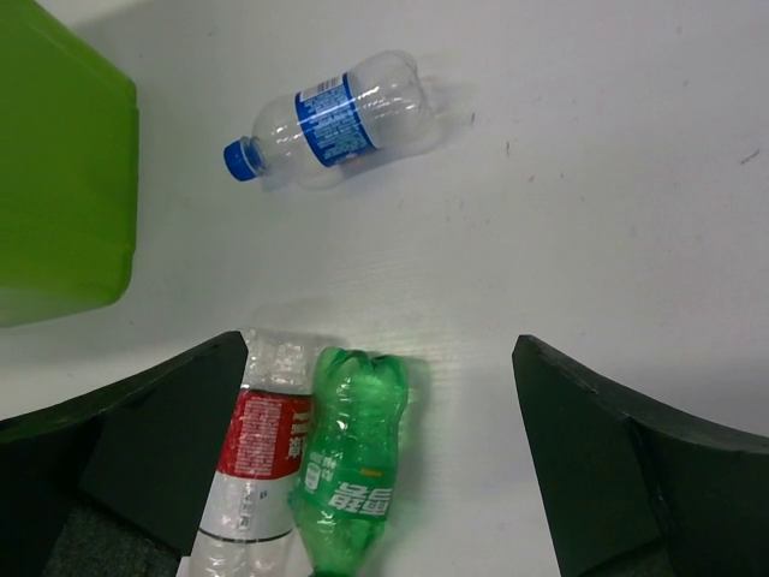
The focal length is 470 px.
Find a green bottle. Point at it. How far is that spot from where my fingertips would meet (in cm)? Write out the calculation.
Where the fingertips would meet: at (376, 345), depth: about 14.9 cm
Green bottle: at (340, 504), depth: about 26.4 cm
Ahead = object depth - fingertip depth = 26.4 - 14.9 = 11.5 cm
Right of the fingertips: about -2.5 cm
Down from the fingertips: about 10.4 cm
Distance = sqrt(ahead^2 + right^2 + down^2) = sqrt(11.5^2 + (-2.5)^2 + 10.4^2) = 15.7 cm
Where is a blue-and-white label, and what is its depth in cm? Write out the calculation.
Location: (327, 111)
Edge pixels: (318, 86), (346, 159)
Apparent size = sqrt((346 - 318)^2 + (159 - 86)^2) = 78 px
Physical size: about 5.2 cm
Distance from the camera = focal length * physical size / apparent size = 470 * 5.2 / 78 = 31.3 cm
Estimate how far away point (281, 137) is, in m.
0.335
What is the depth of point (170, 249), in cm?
40.9
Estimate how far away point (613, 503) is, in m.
0.080
